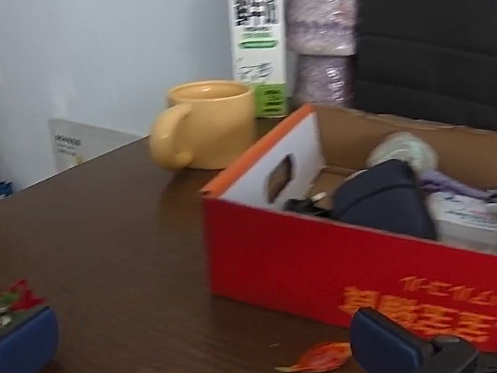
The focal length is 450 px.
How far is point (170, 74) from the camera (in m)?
0.939
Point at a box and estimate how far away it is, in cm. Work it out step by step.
Pixel: (256, 3)
Endpoints: (231, 39), (284, 35)
Apparent span = √((284 − 231)² + (39 − 35)²) = 53 px
Physical span ≈ 7.3 cm
Depth = focal length × physical span / apparent span = 450 × 7.3 / 53 = 62.0 cm
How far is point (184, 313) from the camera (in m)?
0.270
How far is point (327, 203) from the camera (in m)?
0.386
